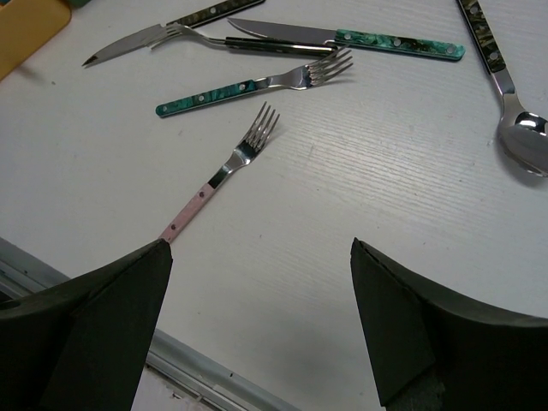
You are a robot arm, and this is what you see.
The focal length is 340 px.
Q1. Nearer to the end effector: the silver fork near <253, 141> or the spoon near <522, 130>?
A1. the silver fork

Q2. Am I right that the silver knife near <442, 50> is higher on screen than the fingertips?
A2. yes

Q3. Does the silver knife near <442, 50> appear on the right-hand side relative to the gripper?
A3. yes

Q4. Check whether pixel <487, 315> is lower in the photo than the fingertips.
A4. yes

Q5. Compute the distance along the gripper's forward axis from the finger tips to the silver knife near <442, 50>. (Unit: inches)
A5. 8.5 inches

